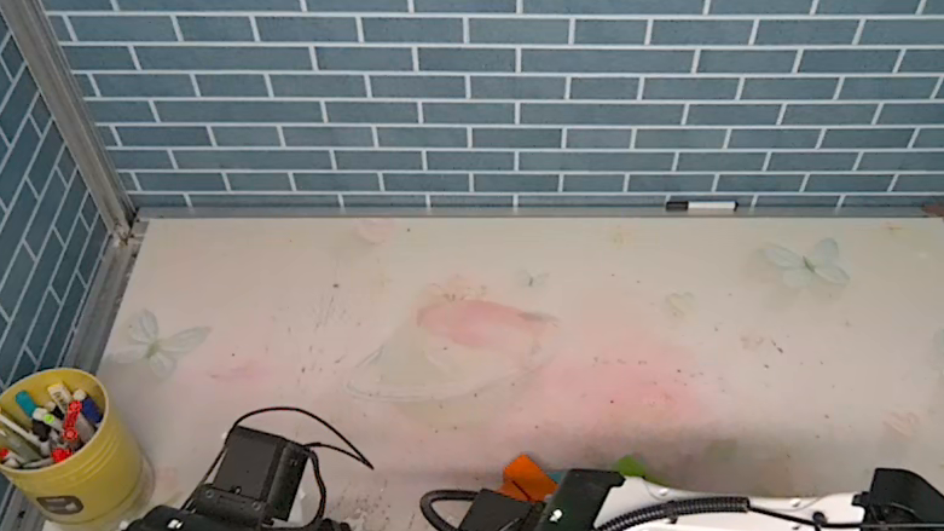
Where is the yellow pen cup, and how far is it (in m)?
(57, 437), 0.900 m
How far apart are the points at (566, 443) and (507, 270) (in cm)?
27.1
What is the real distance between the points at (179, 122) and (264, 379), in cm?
36.1
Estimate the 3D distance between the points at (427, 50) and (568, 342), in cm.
39.5
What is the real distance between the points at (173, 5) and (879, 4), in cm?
81.2
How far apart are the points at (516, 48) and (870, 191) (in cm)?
55.5
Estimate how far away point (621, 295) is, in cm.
115.2
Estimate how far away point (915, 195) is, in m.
1.259
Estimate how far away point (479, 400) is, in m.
1.043
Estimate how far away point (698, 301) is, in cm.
114.7
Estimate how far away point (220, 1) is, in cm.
102.0
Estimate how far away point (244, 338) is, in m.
1.103
